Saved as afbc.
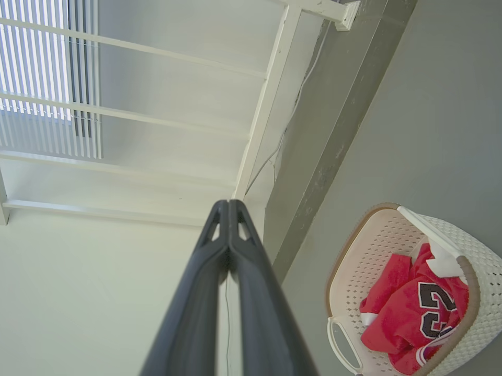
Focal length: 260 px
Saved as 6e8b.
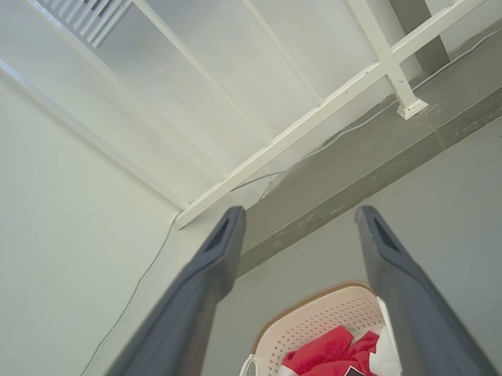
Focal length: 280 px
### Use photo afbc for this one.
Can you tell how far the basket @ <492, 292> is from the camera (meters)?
0.338 metres

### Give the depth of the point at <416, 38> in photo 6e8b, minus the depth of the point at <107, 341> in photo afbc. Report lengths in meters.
-0.212 metres

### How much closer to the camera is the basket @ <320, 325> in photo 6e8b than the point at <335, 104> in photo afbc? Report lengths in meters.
0.211 metres

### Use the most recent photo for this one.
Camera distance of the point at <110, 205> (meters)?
0.980 metres

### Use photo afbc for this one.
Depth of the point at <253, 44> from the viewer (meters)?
0.944 metres

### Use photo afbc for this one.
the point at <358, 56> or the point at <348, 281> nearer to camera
the point at <348, 281>

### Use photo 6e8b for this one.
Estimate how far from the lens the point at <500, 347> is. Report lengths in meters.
0.374 metres

